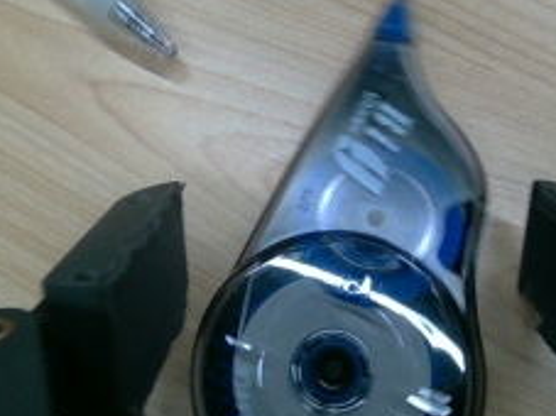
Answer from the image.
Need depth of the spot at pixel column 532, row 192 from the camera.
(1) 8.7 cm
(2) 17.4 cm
1
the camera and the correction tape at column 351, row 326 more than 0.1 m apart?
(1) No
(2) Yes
1
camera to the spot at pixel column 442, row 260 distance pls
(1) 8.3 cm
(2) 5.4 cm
1
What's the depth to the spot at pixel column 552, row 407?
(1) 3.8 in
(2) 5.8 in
1
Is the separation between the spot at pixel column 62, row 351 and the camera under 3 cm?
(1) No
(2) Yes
1
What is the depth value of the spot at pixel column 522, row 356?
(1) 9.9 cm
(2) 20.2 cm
1
